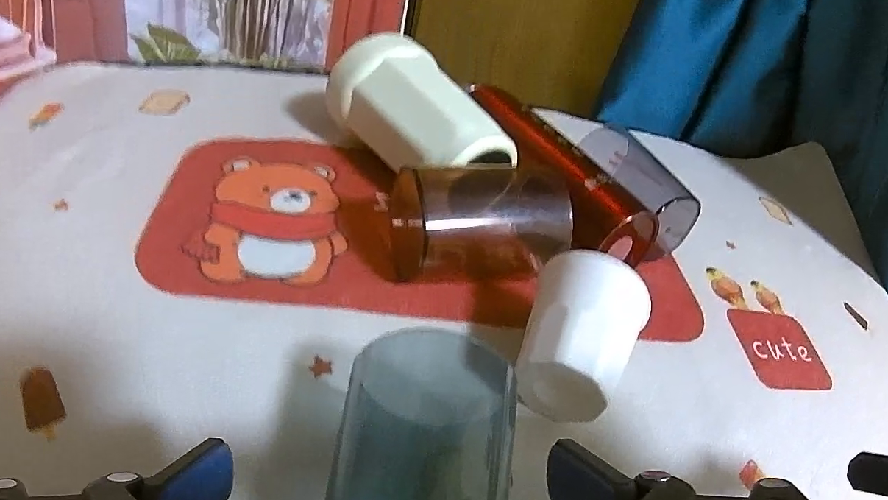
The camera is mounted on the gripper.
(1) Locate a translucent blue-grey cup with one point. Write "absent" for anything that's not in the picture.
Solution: column 419, row 473
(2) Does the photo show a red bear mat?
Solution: yep
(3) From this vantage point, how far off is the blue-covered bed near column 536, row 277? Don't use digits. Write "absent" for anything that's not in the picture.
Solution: absent
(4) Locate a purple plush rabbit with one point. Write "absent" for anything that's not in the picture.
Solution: absent
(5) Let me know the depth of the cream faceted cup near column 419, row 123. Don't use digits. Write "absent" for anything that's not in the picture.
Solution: thirteen inches
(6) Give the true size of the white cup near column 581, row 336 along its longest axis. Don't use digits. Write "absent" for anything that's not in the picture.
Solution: three inches
